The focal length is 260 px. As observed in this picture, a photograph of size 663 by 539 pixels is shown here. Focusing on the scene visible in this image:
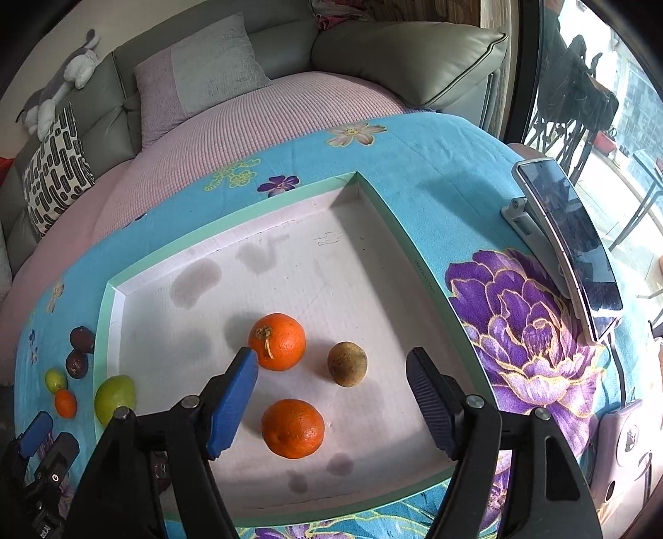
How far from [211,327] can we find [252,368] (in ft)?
0.339

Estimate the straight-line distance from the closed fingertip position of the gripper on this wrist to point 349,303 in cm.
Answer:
5.6

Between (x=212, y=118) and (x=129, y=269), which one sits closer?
(x=129, y=269)

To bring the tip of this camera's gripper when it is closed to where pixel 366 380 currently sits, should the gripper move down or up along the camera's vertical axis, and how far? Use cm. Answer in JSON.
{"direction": "down", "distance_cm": 2.3}

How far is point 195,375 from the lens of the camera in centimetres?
16.7

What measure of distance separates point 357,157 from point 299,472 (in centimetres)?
30.4

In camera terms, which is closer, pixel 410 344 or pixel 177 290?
pixel 410 344

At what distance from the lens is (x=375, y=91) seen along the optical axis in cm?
38.5

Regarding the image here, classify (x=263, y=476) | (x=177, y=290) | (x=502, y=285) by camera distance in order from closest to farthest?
(x=263, y=476) → (x=502, y=285) → (x=177, y=290)

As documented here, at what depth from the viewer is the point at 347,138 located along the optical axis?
29.4 cm

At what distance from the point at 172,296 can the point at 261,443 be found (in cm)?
15.8

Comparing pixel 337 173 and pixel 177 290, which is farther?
pixel 337 173

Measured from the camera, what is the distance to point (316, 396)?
14.9cm

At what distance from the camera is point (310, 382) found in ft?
0.506

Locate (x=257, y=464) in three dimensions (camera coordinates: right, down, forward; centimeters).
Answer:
(-4.7, 11.6, 13.0)

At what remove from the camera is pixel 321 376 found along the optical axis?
0.155 meters

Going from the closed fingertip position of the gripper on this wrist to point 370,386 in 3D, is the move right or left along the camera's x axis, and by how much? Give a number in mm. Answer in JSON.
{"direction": "right", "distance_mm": 24}

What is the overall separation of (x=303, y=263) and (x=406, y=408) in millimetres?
131

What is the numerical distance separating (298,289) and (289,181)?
141 mm

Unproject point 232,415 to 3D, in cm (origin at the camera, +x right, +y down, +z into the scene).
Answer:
(-3.5, 4.6, 7.8)

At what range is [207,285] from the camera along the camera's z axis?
208 millimetres

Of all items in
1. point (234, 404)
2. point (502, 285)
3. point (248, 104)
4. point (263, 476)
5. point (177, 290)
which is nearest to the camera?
point (234, 404)

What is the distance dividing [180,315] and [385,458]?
197mm

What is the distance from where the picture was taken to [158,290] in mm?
217

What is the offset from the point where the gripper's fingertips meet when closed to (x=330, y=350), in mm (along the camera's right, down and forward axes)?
(-1, 6, 34)

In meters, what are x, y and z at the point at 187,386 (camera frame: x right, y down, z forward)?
(-0.110, 0.078, 0.163)

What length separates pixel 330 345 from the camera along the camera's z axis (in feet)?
0.542
